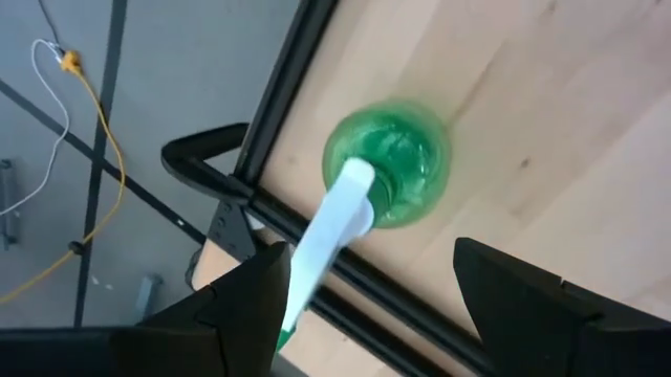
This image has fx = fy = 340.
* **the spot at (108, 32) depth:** 4.6 ft
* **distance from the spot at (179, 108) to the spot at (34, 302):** 7.5 ft
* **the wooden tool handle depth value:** not in frame
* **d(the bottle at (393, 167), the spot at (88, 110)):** 6.2 ft
